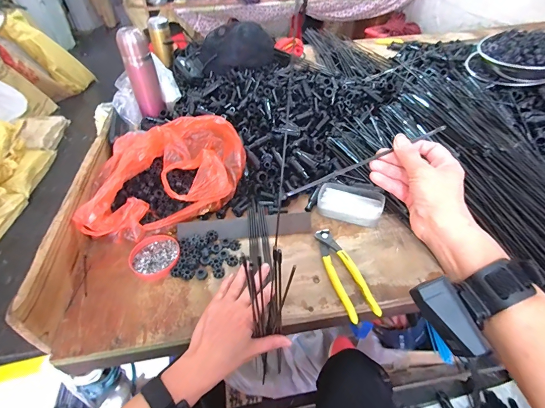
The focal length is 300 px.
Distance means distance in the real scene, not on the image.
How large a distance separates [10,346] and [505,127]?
1922 mm

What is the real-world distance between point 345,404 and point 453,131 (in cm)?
51.7

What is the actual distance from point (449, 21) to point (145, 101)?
84.39 inches

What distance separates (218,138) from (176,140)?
87 millimetres

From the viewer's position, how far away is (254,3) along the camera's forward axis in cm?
218.3

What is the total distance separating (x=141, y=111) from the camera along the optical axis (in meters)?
0.764

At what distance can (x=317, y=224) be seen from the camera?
57.1 centimetres

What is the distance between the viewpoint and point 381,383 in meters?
0.468

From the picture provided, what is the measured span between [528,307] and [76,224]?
1.981 feet

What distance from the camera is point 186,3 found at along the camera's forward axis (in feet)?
7.137

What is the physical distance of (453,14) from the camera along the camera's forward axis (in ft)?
6.404

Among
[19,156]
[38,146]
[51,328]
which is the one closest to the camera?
[51,328]

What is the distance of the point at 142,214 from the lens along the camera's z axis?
1.778 feet

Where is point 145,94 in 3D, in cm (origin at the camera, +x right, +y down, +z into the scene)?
(-31.4, -26.9, 74.4)

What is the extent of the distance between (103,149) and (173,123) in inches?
7.78

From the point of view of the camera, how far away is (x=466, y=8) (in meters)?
1.850

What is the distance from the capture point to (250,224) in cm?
55.1

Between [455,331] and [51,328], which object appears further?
[51,328]

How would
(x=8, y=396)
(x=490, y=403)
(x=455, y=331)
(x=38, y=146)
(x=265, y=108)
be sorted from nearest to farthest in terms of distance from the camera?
(x=455, y=331) → (x=265, y=108) → (x=490, y=403) → (x=8, y=396) → (x=38, y=146)

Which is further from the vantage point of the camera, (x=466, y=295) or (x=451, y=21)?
(x=451, y=21)

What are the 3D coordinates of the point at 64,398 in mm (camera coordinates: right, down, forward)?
(-721, 674, 1047)

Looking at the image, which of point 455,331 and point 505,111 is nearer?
point 455,331

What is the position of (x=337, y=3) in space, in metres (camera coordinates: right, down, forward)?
(0.489, -1.505, 2.266)
